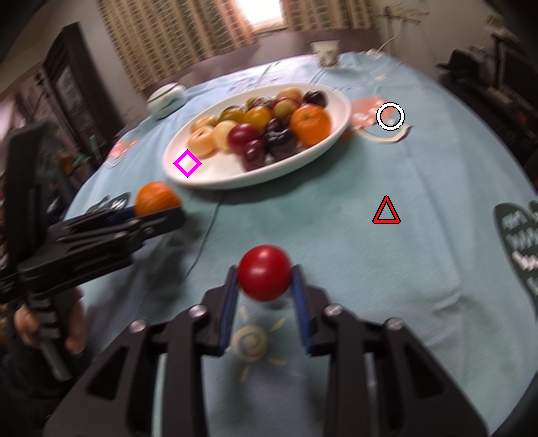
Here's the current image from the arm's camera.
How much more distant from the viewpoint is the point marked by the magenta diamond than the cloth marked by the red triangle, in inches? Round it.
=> 5 in
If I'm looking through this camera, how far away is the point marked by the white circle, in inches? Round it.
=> 9 in
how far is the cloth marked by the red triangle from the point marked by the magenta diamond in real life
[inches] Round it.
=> 10 in
